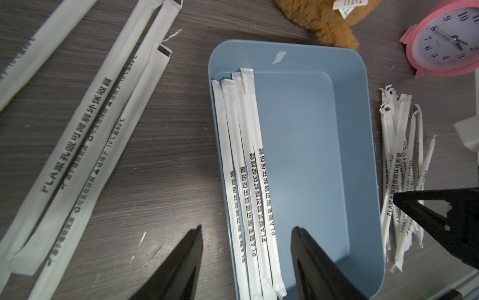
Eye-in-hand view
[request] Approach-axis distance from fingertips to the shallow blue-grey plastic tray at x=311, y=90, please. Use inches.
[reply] 6.1
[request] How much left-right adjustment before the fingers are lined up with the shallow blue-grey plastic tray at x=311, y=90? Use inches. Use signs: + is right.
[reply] 3.4
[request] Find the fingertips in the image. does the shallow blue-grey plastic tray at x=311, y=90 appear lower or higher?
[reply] higher
